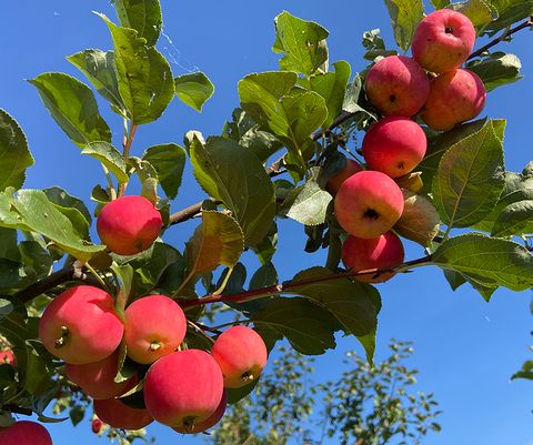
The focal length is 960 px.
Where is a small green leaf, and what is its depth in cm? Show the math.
Pixel: (140, 74)
Edge pixels: (102, 14), (157, 118)
Size in pixels = √((157 - 102)² + (118 - 14)²) = 118 px
Actual size ≈ 8.1 cm
Depth = focal length × actual size / size in pixels = 960 × 8.1 / 118 = 65.9 cm
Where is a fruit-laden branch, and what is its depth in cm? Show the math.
Pixel: (301, 282)
Edge pixels: (181, 306), (430, 260)
Size in pixels = √((430 - 181)² + (306 - 260)²) = 253 px
Actual size ≈ 16.9 cm
Depth = focal length × actual size / size in pixels = 960 × 16.9 / 253 = 64.1 cm
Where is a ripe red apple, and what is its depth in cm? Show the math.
Pixel: (81, 325)
Edge pixels: (39, 332), (119, 320)
Size in pixels = √((119 - 39)² + (332 - 320)²) = 81 px
Actual size ≈ 4.8 cm
Depth = focal length × actual size / size in pixels = 960 × 4.8 / 81 = 56.9 cm
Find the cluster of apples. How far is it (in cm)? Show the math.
Pixel: (403, 135)
Edge pixels: (348, 266), (454, 11)
Size in pixels = √((454 - 348)² + (266 - 11)²) = 276 px
Actual size ≈ 19.2 cm
Depth = focal length × actual size / size in pixels = 960 × 19.2 / 276 = 66.8 cm
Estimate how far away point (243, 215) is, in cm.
65.7
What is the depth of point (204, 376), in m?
0.580
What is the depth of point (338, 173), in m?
0.659
